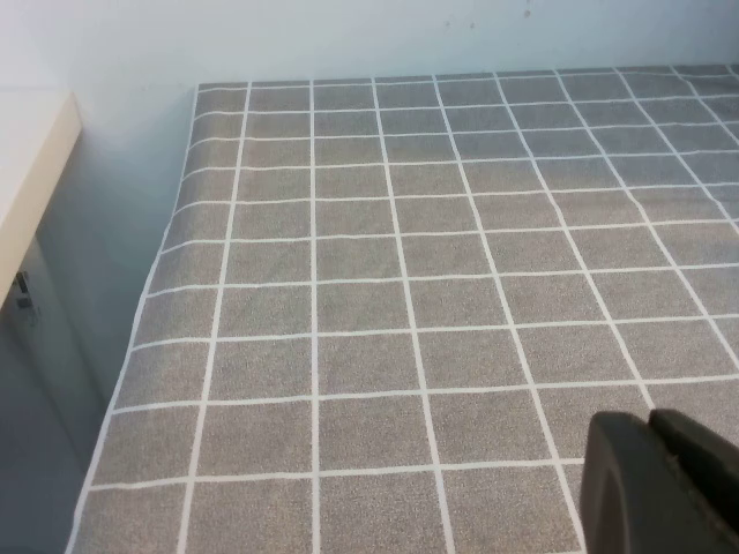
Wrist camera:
Query: Tell me the distance from the camera to the point at (708, 417).
Result: about 32.1cm
Query: how far is the point at (647, 299) from the point at (708, 417) in real life
Result: about 8.2cm
Query: Next: the point at (572, 377) or the point at (300, 507), which is closer to the camera?
Result: the point at (300, 507)
Query: Tell which is farther away: the point at (513, 481) or the point at (647, 299).
Result: the point at (647, 299)
